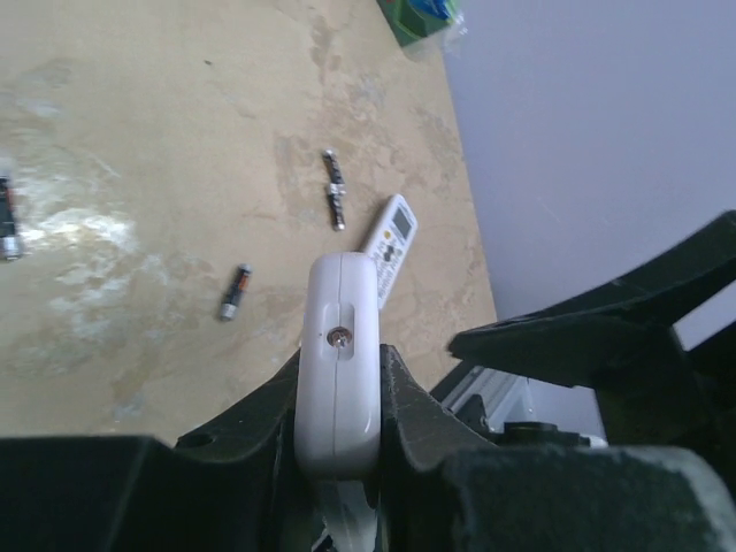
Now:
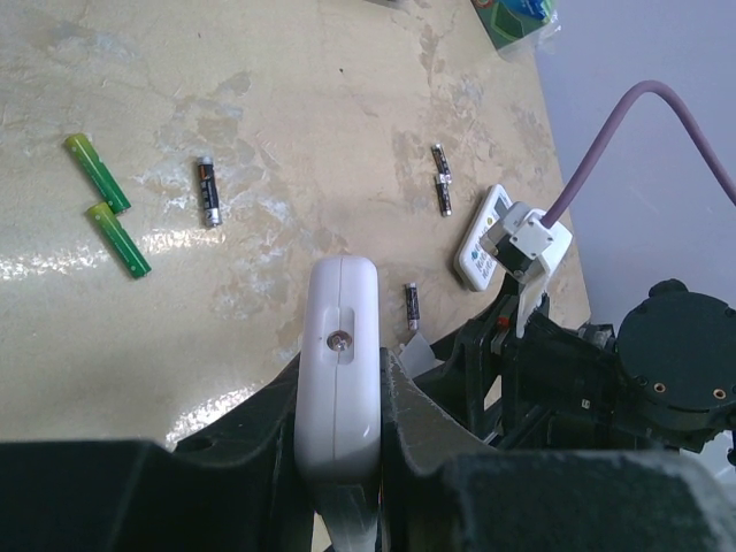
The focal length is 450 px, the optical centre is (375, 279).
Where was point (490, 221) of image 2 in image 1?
[388, 234]
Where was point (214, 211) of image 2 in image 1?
[9, 240]
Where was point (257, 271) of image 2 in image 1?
[82, 311]
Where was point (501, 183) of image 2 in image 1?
[404, 192]
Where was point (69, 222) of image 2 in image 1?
out of view
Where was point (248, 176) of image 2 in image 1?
[70, 192]
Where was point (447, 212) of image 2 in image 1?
[340, 226]
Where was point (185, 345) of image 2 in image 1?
out of view
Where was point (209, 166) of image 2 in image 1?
[4, 181]
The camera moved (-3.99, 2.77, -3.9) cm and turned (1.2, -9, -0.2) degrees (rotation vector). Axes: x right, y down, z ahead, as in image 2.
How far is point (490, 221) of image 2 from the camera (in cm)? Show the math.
In image 1: (388, 234)
Lens distortion: small
Corrected for the turn = (388, 234) rotated by (-1.2, 9, 0.2) degrees = (460, 243)
Shift in x = 460 - 490 = -30 px
Pixels from centre = 460 - 375 = 85 px
Depth = (focal length · move right - pixels from centre · move ahead) / shift = (450 · (-3.99) - 85 · (-3.9)) / (-30) = (-1795.5 - (-331.5)) / (-30) = -1464 / (-30) = 48.8 cm
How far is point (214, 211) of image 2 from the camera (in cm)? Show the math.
In image 1: (9, 240)
Lens distortion: small
Corrected for the turn = (9, 240) rotated by (-1.2, 9, 0.2) degrees = (114, 252)
Shift in x = 114 - 214 = -100 px
Pixels from centre = 114 - 375 = -261 px
Depth = (focal length · move right - pixels from centre · move ahead) / shift = (450 · (-3.99) - (-261) · (-3.9)) / (-100) = (-1795.5 - 1017.9) / (-100) = -2813.4 / (-100) = 28.1 cm
